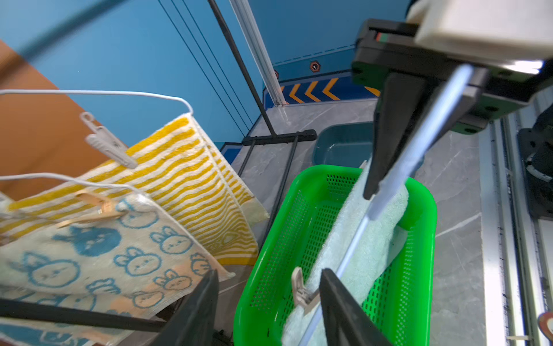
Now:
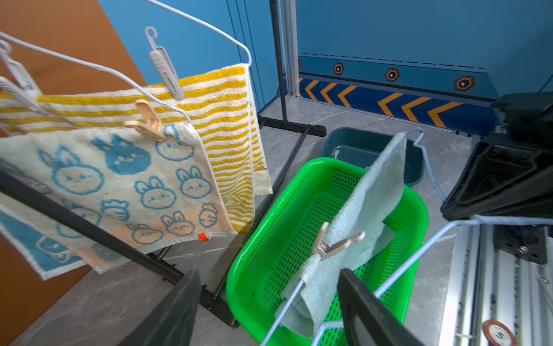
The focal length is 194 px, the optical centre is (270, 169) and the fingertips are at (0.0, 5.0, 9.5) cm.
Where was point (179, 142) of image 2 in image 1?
[138, 212]
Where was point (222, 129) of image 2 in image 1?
[188, 178]
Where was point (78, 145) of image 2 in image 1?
[43, 245]
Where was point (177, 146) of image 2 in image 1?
[140, 215]
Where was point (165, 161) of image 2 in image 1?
[135, 231]
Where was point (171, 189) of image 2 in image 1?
[152, 253]
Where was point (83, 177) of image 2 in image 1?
[57, 271]
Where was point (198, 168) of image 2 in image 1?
[170, 227]
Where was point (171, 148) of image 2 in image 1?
[135, 218]
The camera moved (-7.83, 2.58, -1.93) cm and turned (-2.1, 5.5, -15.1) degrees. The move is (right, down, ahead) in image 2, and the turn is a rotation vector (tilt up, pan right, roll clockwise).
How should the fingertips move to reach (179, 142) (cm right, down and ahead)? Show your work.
Match in image 1: (138, 212)
Lens distortion: small
With the camera's turn undone = (138, 212) rotated by (2.1, -5.5, 15.1) degrees = (103, 167)
Parallax in x = 103 − 179 = -76 px
Pixels from centre = 103 − 270 = -167 px
Depth = (focal length × move right − pixels from centre × move ahead) ÷ parallax = (194 × (-7.83) − (-167) × (-1.93)) ÷ (-76) = (-1519.02 − 322.31) ÷ (-76) = -1841.33 ÷ (-76) = 24.2 cm
Right of the camera ≈ -11.5 cm
Down from the camera ≈ -3.3 cm
From the fingertips = (right, down, depth) − fingertips = (-11.5, -3.3, 24.2) − (0.0, 5.0, 9.5) = (-11.5, -8.3, 14.7) cm
If I closed now, would that point be between the fingertips? no
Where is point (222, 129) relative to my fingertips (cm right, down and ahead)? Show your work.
Match in image 1: (188, 178)
Lens distortion: small
With the camera's turn undone = (188, 178) rotated by (2.1, -5.5, 15.1) degrees = (167, 146)
Parallax in x = 167 − 222 = -55 px
Pixels from centre = 167 − 270 = -103 px
Depth = (focal length × move right − pixels from centre × move ahead) ÷ parallax = (194 × (-7.83) − (-103) × (-1.93)) ÷ (-55) = (-1519.02 − 198.79) ÷ (-55) = -1717.81 ÷ (-55) = 31.2 cm
Right of the camera ≈ -7.8 cm
Down from the camera ≈ -6.2 cm
From the fingertips = (right, down, depth) − fingertips = (-7.8, -6.2, 31.2) − (0.0, 5.0, 9.5) = (-7.8, -11.2, 21.7) cm
If I closed now, would that point be between the fingertips? no
